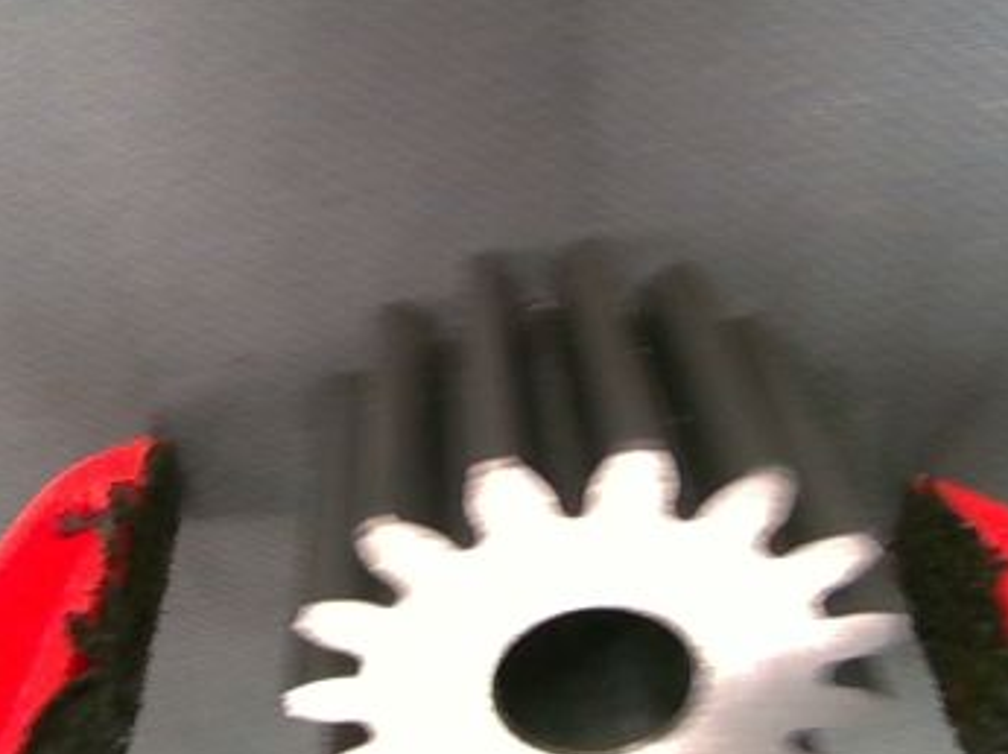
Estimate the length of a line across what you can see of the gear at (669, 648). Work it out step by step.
True size ≈ 4.0 cm
Edges: (286, 695), (901, 620)
Size in the image = √((901 - 286)² + (695 - 620)²) = 620 px
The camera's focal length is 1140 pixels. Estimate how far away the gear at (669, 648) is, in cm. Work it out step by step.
Distance from the camera = focal length · true size / size in the image = 1140 · 4.0 / 620 = 7.4 cm
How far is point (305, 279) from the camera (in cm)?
8.6
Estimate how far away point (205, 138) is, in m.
0.081
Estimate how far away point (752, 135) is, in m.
0.082
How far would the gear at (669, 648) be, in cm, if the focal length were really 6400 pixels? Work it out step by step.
Distance from the camera = focal length · true size / size in the image = 6400 · 4.0 / 620 = 41.3 cm
